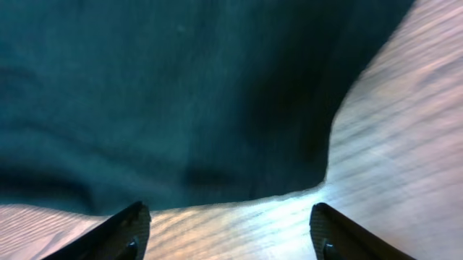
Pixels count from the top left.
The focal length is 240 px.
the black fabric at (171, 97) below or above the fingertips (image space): above
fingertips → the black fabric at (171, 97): 0.08 metres
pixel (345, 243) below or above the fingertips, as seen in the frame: below
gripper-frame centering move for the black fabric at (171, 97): 0.04 metres to the left, 0.03 metres up
